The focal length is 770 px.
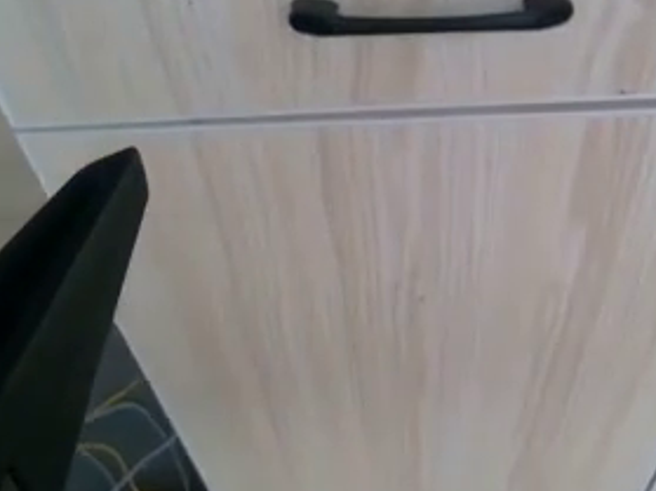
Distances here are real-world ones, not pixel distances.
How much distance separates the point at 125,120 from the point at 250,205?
89 mm

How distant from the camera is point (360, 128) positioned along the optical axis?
16.10 inches

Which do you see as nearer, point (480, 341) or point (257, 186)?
point (257, 186)

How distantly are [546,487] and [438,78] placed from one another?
60.6 cm

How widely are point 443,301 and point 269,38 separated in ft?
0.83

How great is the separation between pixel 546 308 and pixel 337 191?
20.1 cm

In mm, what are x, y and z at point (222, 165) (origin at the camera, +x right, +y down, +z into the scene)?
(-57, -44, 432)

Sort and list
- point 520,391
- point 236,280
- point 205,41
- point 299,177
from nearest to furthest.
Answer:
point 205,41 < point 299,177 < point 236,280 < point 520,391

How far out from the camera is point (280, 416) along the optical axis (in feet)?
2.27

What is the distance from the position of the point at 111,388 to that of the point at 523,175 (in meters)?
1.02

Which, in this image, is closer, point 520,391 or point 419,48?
point 419,48

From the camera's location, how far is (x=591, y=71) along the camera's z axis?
14.89 inches

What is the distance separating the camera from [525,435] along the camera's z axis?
73.6 centimetres

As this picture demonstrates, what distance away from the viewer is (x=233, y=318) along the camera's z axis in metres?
0.56

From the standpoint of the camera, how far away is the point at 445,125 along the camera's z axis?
40.7cm

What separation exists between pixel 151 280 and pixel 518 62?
11.04 inches

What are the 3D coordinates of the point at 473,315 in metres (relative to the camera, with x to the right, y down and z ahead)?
(0.107, 0.051, 0.562)

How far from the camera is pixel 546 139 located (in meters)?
0.42

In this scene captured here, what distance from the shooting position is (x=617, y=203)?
1.521 feet

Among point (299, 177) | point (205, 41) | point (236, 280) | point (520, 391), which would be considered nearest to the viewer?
point (205, 41)

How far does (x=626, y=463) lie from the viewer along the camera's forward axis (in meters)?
0.80

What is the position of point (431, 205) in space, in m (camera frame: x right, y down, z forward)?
(0.062, -0.024, 0.460)

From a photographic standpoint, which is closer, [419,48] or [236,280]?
[419,48]
